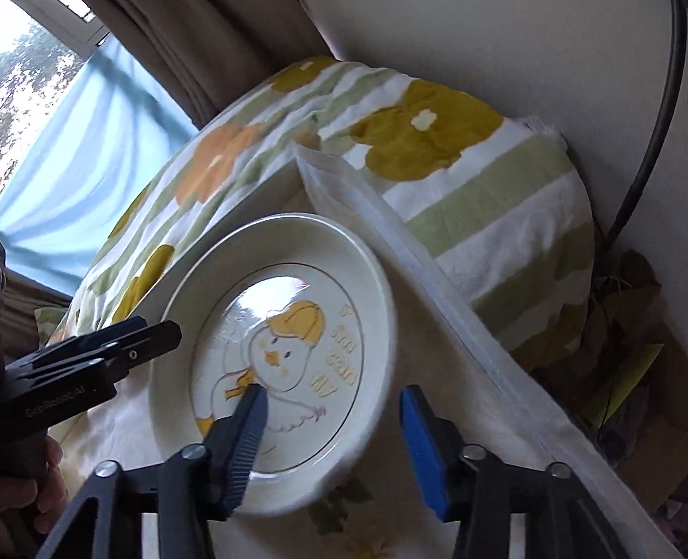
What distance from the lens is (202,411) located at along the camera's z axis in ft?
0.601

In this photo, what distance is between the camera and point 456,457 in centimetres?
7.1

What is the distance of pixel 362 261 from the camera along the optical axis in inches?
6.12

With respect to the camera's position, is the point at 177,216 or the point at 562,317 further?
the point at 177,216

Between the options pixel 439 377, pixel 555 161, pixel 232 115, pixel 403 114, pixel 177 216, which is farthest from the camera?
pixel 232 115

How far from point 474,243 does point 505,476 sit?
351mm

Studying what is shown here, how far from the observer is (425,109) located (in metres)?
0.503

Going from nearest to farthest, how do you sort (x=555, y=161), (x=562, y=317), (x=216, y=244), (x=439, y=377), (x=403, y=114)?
(x=439, y=377) < (x=216, y=244) < (x=555, y=161) < (x=562, y=317) < (x=403, y=114)

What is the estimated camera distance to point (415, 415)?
3.71 inches

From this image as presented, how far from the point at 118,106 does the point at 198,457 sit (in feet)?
4.661

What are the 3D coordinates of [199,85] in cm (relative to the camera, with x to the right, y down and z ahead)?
(-52.2, -74.7, 89.9)

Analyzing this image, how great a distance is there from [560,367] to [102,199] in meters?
1.759

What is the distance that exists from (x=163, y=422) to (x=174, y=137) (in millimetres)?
1351

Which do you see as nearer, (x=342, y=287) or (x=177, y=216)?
(x=342, y=287)

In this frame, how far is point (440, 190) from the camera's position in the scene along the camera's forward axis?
16.49 inches

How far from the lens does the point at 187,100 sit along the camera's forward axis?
0.920 metres

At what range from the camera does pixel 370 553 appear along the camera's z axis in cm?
11.3

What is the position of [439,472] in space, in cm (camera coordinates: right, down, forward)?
(2.6, 5.0, 6.7)

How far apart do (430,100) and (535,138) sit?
220 mm

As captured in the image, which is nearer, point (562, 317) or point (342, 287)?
point (342, 287)

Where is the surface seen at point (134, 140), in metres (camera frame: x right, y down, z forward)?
(-0.878, -0.629, 1.004)

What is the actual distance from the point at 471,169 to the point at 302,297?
0.354 metres

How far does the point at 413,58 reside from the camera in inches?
27.41
